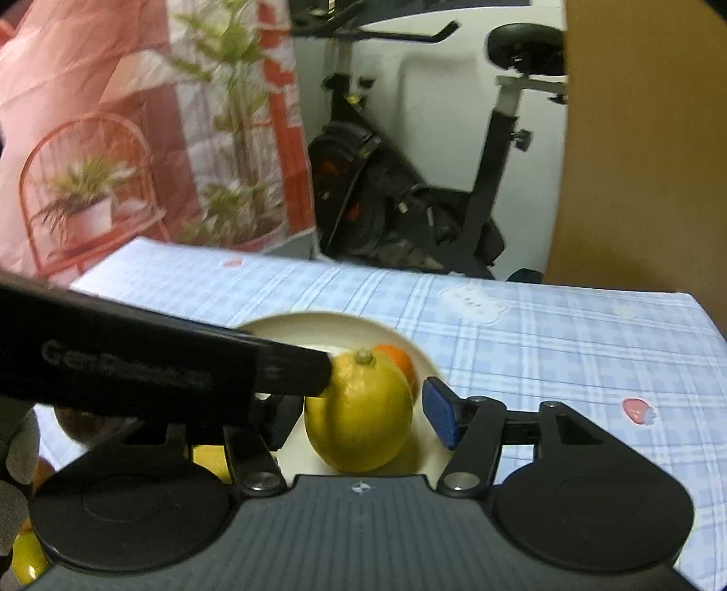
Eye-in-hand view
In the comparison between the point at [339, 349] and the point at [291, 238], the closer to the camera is the point at [339, 349].
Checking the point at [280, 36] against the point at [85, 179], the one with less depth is the point at [85, 179].
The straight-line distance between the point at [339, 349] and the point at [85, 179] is 87.8cm.
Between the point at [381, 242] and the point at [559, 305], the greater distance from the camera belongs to the point at [381, 242].
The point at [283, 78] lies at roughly 90.1cm from the camera.
